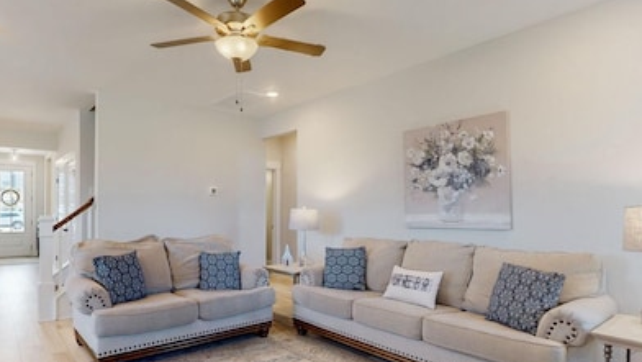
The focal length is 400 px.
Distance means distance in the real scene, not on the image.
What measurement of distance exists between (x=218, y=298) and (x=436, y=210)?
2156 mm

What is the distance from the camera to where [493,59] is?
3.61 m

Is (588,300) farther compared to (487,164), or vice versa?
(487,164)

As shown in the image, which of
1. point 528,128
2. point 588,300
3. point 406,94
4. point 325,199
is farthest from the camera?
point 325,199

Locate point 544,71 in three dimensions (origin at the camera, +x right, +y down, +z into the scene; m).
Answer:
(1.68, -0.82, 3.35)

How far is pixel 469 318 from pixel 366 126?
238 cm

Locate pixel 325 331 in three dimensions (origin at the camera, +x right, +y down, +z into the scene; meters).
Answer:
(0.02, 1.38, 3.53)

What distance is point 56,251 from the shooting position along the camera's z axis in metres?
4.07

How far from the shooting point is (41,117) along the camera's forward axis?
5511 millimetres

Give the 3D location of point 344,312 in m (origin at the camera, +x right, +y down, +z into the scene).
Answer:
(0.18, 1.12, 3.34)

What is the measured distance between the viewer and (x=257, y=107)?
212 inches

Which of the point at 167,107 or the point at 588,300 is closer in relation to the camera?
the point at 588,300

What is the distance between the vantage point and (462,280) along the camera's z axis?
3.31m

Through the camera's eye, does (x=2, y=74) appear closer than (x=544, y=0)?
No

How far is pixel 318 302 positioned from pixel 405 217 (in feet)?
4.12

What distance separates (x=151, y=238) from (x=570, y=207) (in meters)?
3.73

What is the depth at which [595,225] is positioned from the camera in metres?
3.06

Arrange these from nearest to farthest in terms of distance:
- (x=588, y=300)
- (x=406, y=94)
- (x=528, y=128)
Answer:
(x=588, y=300) < (x=528, y=128) < (x=406, y=94)

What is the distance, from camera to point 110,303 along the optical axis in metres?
2.87

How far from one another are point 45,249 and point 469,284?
13.9 ft

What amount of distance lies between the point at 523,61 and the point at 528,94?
0.87 feet

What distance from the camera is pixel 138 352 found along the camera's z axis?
2854 mm

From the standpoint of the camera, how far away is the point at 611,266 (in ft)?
9.81
